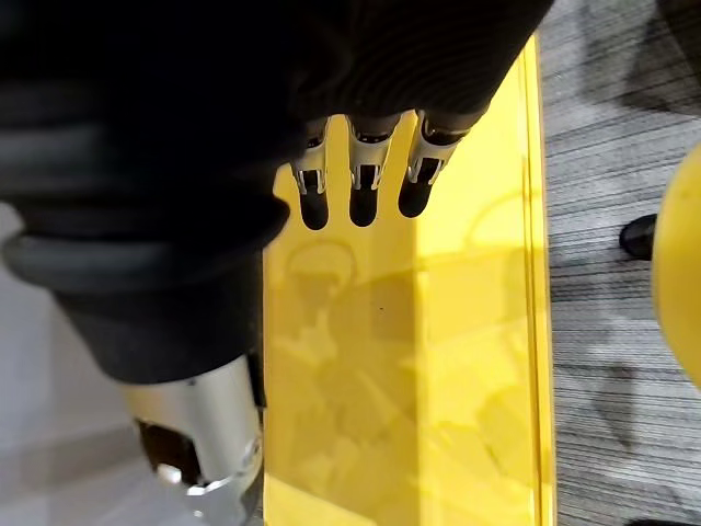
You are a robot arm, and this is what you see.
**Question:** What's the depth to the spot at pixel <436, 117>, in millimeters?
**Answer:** About 91 millimeters

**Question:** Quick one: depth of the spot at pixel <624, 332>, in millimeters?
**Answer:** About 468 millimeters

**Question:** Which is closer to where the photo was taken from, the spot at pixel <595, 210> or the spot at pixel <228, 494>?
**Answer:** The spot at pixel <228, 494>

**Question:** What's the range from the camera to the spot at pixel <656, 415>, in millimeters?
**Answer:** About 445 millimeters

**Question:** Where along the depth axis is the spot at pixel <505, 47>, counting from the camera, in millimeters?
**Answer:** About 63 millimeters

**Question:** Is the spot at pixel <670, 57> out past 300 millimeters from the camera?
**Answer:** Yes

